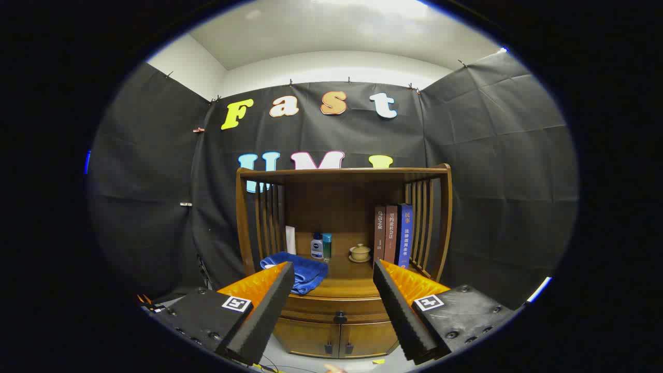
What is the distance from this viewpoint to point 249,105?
1166 mm

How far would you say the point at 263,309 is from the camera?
0.064 meters

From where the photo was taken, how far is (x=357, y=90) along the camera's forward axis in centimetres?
120.0

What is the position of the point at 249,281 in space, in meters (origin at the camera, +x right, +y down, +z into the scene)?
(-0.063, 0.073, 0.096)

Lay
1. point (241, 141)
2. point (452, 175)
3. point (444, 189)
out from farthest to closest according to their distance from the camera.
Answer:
point (241, 141)
point (452, 175)
point (444, 189)

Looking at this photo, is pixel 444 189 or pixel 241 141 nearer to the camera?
pixel 444 189

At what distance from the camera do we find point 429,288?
0.262ft

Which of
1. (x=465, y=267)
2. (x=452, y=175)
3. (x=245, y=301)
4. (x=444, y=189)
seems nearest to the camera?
(x=245, y=301)

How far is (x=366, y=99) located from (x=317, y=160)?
0.749 m

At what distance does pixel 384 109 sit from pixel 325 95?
510 mm

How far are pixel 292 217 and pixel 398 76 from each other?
1770 mm

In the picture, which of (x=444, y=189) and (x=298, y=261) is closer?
(x=444, y=189)

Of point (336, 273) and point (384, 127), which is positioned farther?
point (384, 127)

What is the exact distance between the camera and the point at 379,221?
0.545 meters

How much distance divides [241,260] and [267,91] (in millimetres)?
1677

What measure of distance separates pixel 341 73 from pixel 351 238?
1648 millimetres

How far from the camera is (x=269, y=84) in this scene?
122.8 centimetres

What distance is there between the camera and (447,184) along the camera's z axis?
366mm

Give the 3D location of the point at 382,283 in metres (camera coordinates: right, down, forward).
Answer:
(0.036, 0.079, 0.110)

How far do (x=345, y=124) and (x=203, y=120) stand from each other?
4.388ft

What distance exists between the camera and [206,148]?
3.584ft

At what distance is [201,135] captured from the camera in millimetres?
1056

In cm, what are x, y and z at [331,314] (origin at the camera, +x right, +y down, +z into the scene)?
(-1.1, 37.8, 34.9)
